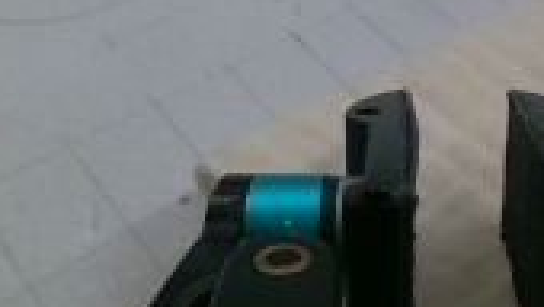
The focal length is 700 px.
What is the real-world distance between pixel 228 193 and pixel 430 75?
0.097 meters

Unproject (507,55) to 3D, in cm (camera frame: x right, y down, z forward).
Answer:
(6.1, -2.5, 17.2)

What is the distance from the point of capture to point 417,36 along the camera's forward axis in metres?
0.179

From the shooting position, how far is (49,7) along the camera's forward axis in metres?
0.177

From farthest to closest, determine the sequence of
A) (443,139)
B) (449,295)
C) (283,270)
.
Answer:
(443,139) > (449,295) > (283,270)

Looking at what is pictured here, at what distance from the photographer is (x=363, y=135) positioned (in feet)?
0.308

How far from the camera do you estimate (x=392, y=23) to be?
181 millimetres

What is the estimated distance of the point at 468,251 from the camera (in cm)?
11.8

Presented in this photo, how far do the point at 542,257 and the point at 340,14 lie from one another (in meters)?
0.113

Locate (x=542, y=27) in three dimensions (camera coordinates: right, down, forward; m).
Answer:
(0.074, -0.035, 0.180)

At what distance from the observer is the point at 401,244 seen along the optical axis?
75mm

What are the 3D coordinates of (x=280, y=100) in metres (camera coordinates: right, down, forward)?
(0.002, -0.012, 0.164)

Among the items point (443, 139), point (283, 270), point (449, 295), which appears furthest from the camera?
point (443, 139)

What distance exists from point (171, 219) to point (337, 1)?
7.7 cm

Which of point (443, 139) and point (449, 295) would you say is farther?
point (443, 139)

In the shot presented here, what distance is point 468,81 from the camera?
0.167 meters

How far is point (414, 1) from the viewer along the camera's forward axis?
187 millimetres

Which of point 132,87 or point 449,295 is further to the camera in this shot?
point 132,87

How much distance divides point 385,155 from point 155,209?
0.238 ft

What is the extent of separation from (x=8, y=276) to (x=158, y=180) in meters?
0.032

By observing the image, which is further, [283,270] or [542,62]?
[542,62]

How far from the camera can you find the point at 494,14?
186 mm

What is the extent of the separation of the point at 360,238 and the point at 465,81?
0.102 meters
